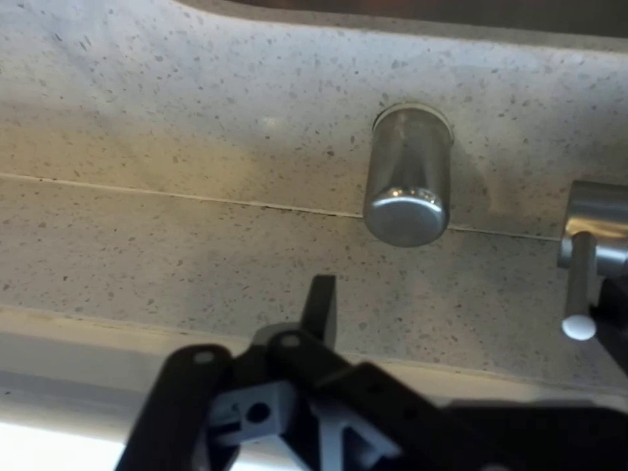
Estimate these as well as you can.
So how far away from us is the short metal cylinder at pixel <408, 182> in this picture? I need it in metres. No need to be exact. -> I'd estimate 0.22 metres.
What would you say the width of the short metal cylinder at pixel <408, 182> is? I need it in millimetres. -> Around 40 millimetres across.
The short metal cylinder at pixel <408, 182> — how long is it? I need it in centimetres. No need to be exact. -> It comes to about 8 centimetres.
